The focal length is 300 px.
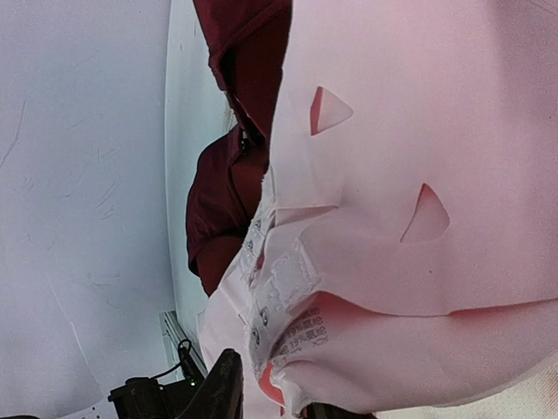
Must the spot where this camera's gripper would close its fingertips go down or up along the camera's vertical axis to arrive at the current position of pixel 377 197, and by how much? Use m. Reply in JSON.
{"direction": "up", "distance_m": 0.055}

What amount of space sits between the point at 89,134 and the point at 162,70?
0.169m

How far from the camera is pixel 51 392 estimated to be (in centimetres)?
45.6

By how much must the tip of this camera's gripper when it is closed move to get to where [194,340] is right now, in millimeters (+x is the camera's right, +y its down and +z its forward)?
(-137, 177, 387)

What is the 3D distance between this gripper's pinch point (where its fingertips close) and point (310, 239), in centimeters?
4.3

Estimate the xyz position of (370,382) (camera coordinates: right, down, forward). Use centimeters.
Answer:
(2.4, 4.2, 6.2)

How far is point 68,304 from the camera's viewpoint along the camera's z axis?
0.459m

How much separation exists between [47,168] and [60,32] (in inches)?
9.12

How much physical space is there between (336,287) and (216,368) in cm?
4.2

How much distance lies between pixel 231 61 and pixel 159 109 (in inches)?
14.94

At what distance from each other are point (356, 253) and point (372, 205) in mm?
16

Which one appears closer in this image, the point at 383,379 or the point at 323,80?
the point at 383,379

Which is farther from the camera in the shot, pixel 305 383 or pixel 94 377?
pixel 94 377

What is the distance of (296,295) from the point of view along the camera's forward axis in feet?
0.285

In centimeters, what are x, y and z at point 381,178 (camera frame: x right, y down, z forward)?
(3.3, -1.0, 8.7)

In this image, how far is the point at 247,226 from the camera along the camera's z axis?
0.203 metres

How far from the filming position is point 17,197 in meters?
0.376

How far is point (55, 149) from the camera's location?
39.9cm

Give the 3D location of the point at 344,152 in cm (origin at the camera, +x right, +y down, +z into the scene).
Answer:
(2.4, -1.9, 9.6)

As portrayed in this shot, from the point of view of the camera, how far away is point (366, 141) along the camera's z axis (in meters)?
0.089

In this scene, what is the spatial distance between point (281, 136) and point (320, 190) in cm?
2.7

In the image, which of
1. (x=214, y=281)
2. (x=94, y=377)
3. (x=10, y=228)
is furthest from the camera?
(x=94, y=377)

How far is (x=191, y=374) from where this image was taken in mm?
473

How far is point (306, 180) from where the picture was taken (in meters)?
0.107

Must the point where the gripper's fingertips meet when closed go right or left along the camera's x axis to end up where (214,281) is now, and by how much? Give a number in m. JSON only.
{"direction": "left", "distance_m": 0.047}

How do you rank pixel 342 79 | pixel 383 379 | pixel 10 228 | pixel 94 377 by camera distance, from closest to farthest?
pixel 383 379
pixel 342 79
pixel 10 228
pixel 94 377

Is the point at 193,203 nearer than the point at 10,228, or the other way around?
the point at 193,203
